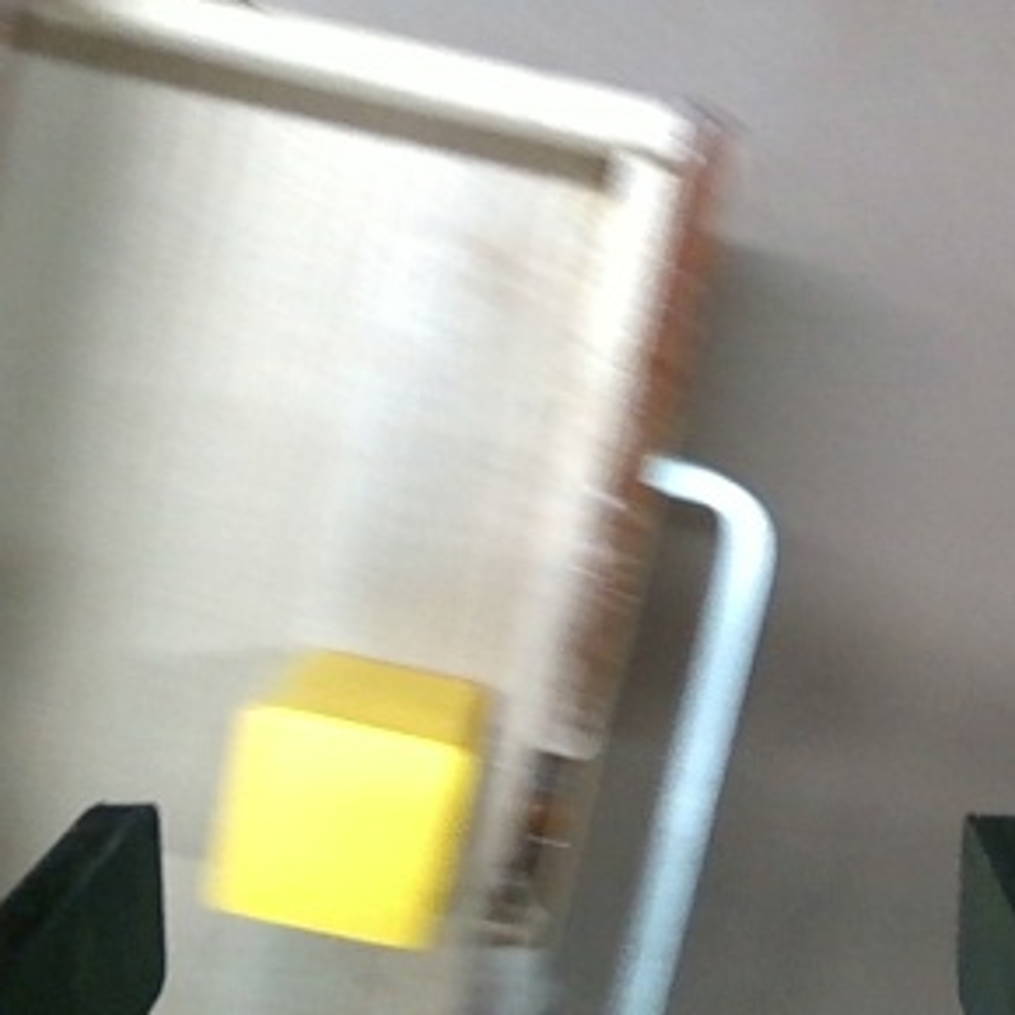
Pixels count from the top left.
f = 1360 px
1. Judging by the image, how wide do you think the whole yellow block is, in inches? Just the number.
2.2
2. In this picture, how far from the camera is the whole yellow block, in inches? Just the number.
12.0
